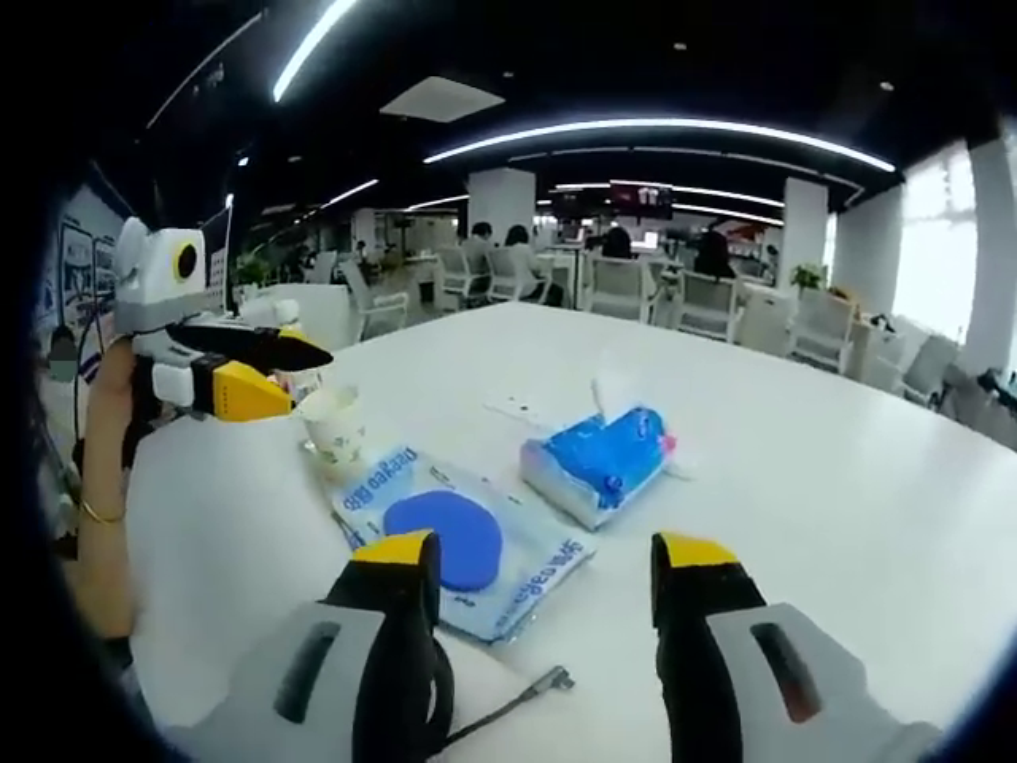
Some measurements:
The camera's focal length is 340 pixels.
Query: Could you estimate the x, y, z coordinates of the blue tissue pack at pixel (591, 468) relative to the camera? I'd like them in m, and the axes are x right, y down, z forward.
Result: (0.045, 0.064, 0.273)
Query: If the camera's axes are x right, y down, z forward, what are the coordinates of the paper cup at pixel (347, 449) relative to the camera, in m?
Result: (-0.192, 0.059, 0.299)
